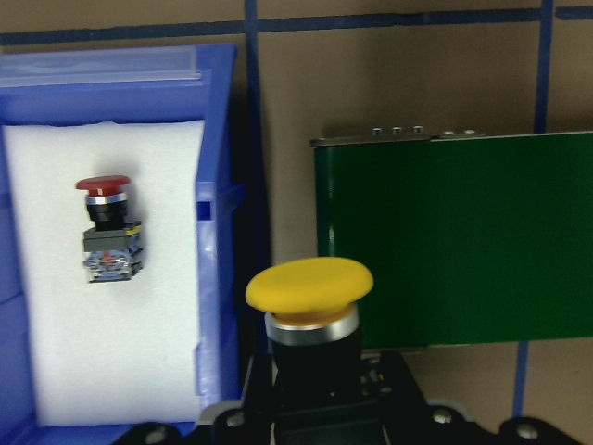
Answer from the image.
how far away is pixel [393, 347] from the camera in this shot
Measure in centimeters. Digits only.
32.1

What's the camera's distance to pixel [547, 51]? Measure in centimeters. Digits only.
35.1

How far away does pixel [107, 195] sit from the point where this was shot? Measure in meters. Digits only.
0.314

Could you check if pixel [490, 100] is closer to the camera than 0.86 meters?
yes

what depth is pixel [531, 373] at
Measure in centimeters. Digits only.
40.1

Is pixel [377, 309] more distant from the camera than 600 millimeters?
no

